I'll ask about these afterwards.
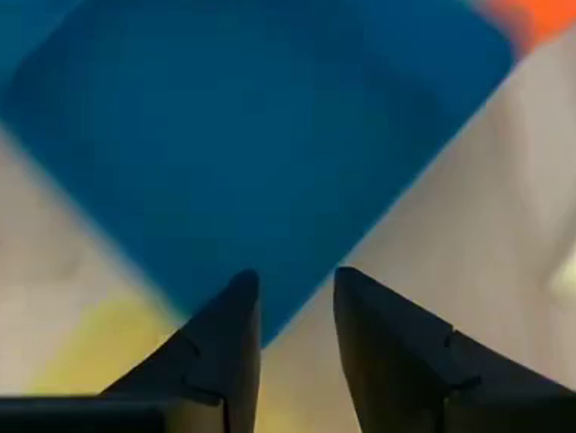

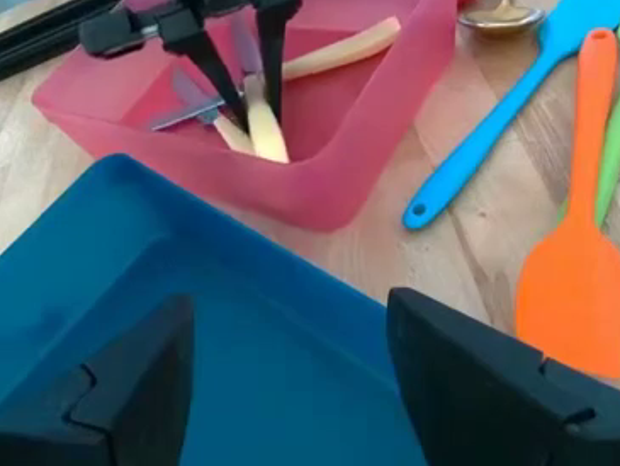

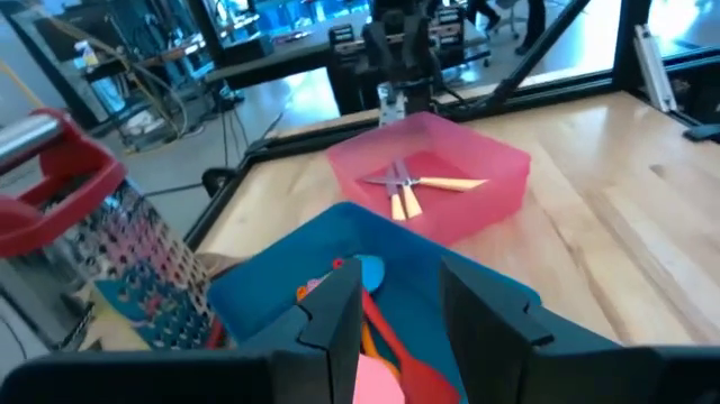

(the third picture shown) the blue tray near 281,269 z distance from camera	40.0 cm
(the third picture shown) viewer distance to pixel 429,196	50.5 cm
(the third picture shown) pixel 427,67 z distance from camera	65.7 cm
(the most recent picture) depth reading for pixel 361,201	48.2 cm
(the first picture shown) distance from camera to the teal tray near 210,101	28.1 cm
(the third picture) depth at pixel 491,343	7.2 cm
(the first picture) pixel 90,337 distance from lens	25.8 cm
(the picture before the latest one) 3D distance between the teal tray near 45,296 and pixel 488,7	33.4 cm
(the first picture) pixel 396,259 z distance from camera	25.2 cm
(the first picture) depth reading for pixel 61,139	28.2 cm
